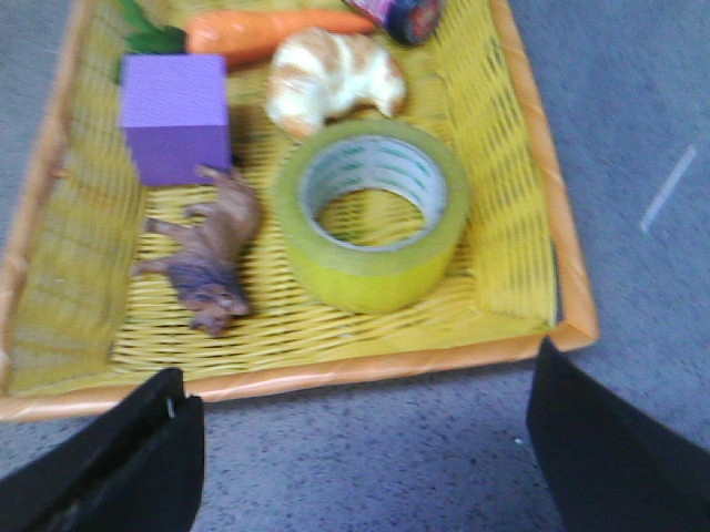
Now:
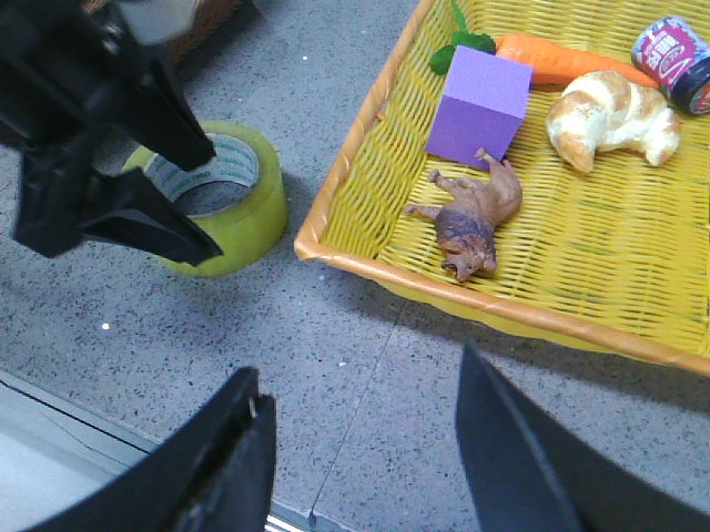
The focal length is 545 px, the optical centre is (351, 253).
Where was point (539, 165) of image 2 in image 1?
[278, 153]
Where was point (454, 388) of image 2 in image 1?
[246, 458]
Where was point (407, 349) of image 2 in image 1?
hidden
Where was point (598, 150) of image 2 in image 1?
[331, 118]
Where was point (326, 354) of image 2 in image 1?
hidden
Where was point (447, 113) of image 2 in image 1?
[140, 145]
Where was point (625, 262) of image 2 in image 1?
[386, 236]
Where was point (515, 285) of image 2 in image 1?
[281, 312]
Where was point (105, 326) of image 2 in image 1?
out of view
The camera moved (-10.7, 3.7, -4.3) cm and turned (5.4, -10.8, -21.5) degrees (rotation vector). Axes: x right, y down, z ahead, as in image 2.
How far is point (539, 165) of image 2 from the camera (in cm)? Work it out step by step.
Same point in image 1: (278, 153)
Lens distortion: small
Corrected for the turn = (278, 153) rotated by (-5.4, 10.8, 21.5) degrees = (411, 204)
Disparity in x = 411 - 539 = -128 px
Pixels from centre = 411 - 351 = 60 px
Depth = (focal length × move right - pixels from centre × move ahead) / disparity = (545 × (-10.7) - 60 × (-4.3)) / (-128) = (-5831.5 - (-258)) / (-128) = -5573.5 / (-128) = 43.5 cm
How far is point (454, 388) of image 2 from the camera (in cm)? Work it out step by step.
Same point in image 1: (246, 458)
Lens distortion: small
Corrected for the turn = (246, 458) rotated by (-5.4, 10.8, 21.5) degrees = (268, 475)
Disparity in x = 268 - 454 = -186 px
Pixels from centre = 268 - 351 = -83 px
Depth = (focal length × move right - pixels from centre × move ahead) / disparity = (545 × (-10.7) - (-83) × (-4.3)) / (-186) = (-5831.5 - 356.9) / (-186) = -6188.4 / (-186) = 33.3 cm
